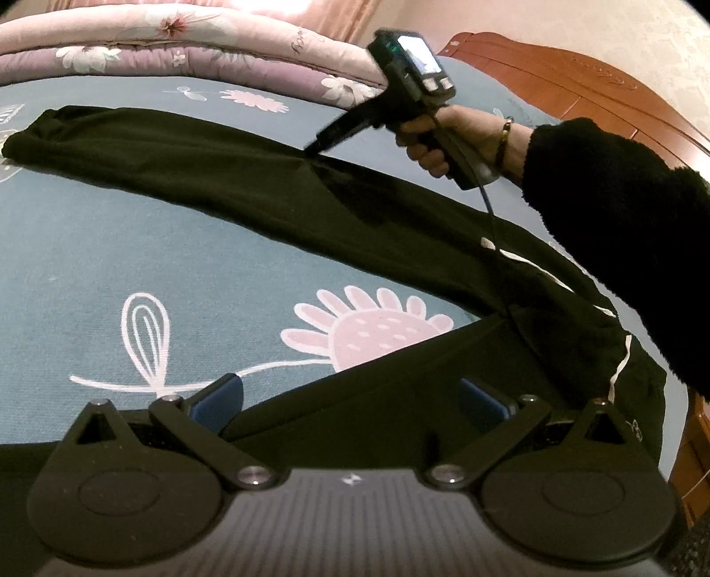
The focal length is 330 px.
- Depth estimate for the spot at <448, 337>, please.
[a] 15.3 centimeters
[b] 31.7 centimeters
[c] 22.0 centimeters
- c
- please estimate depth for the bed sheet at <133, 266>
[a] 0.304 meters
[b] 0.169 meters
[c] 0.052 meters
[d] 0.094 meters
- b
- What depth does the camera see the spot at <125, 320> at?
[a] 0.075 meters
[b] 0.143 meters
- b
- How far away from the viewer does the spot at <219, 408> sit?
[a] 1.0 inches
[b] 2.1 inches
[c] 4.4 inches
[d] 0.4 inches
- c
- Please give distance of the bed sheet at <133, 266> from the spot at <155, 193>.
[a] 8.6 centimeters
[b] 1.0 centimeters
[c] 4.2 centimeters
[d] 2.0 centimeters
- a
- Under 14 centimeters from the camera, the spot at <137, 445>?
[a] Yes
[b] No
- a
